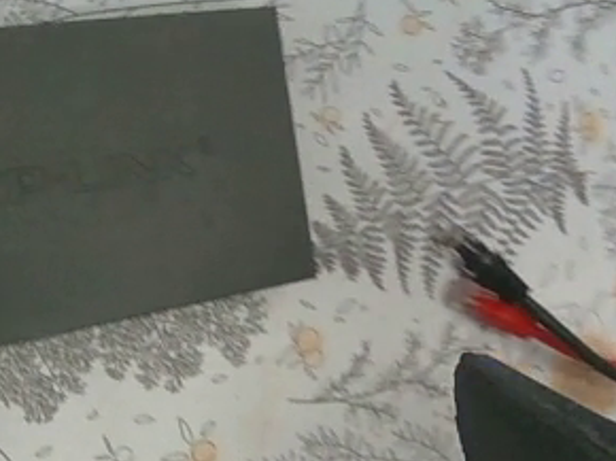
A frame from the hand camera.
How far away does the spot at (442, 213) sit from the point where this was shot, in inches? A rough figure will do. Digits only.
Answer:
14
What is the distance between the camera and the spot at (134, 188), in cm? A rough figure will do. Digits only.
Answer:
27
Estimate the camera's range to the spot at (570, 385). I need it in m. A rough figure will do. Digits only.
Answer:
0.40
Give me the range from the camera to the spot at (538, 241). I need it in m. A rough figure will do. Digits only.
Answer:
0.40
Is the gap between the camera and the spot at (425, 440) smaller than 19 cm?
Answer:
No
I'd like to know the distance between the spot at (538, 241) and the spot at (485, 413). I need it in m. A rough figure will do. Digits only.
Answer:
0.27
